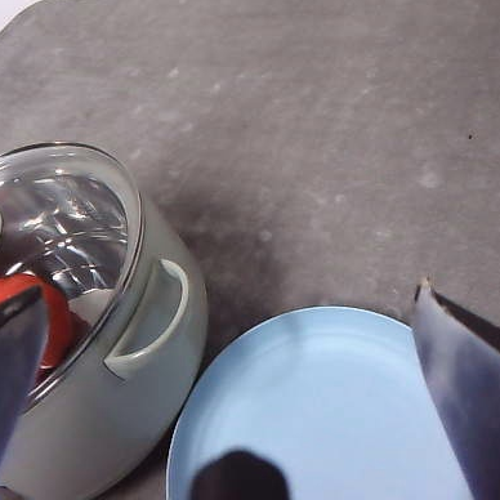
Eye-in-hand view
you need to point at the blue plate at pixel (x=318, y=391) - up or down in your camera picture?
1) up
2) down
2
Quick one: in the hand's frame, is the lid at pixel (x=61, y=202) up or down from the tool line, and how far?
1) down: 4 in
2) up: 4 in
1
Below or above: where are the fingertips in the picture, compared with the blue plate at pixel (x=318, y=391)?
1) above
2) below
1
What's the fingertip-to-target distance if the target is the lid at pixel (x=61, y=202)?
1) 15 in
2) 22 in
1
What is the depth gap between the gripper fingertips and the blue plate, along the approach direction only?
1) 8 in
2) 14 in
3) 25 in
1
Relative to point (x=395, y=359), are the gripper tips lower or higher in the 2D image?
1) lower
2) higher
2
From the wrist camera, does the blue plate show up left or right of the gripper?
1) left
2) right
2
